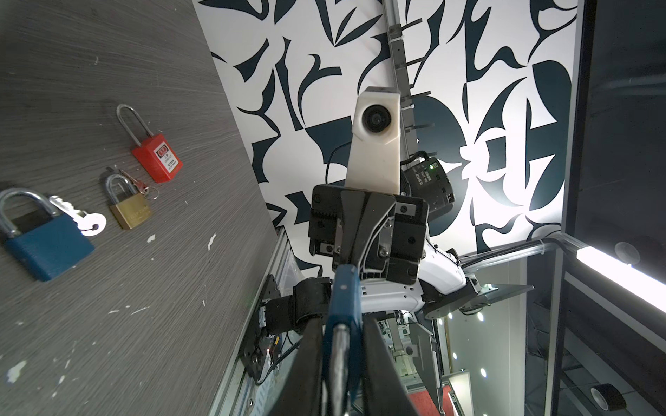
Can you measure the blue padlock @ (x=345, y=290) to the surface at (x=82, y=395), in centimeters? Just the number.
24.6

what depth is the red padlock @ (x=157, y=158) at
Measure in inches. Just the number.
11.4

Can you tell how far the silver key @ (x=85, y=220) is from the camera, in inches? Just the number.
8.5

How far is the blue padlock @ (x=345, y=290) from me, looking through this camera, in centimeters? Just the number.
9.4

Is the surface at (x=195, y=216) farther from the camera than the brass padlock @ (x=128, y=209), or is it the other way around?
surface at (x=195, y=216)

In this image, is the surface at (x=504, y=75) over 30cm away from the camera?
yep

